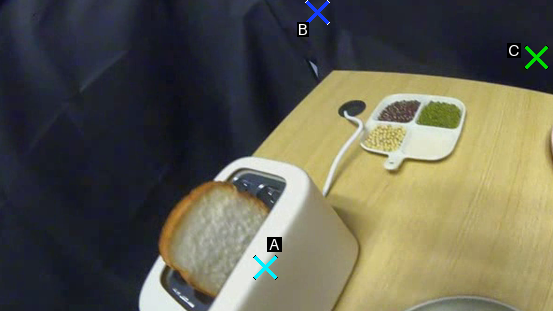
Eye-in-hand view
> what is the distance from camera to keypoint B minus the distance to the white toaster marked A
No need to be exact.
Around 25 in.
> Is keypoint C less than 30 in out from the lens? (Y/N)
Y.
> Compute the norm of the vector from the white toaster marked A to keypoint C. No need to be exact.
Around 25 in.
